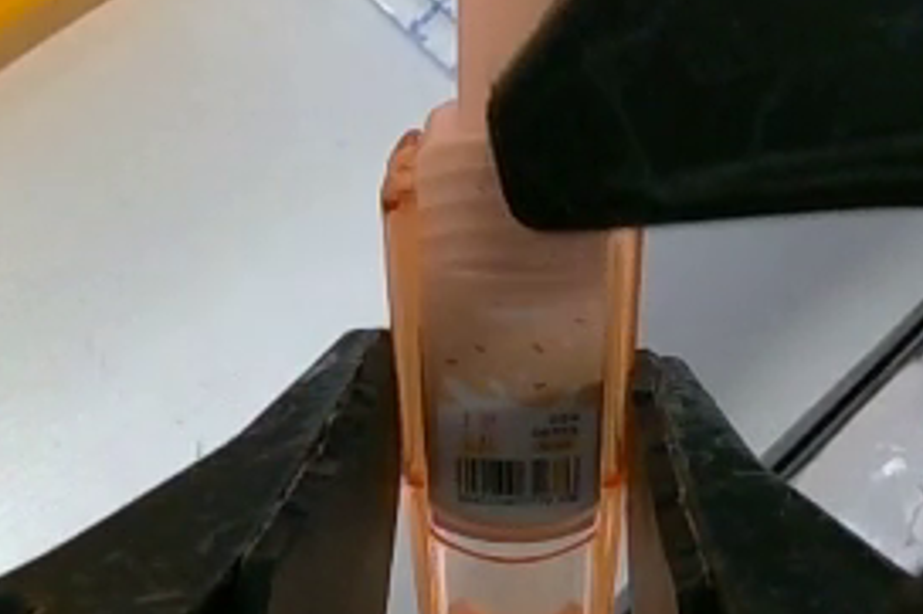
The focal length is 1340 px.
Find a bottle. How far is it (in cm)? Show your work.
Pixel: (510, 317)
Opposite edges: (392, 279), (639, 267)
Span in the image = sqrt((639 - 392)**2 + (279 - 267)**2) = 247 px
Actual span ~ 2.5 cm
Depth = focal length * actual span / span in the image = 1340 * 2.5 / 247 = 13.6 cm
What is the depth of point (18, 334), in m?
0.357
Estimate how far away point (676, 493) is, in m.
0.100
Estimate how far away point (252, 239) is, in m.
0.384
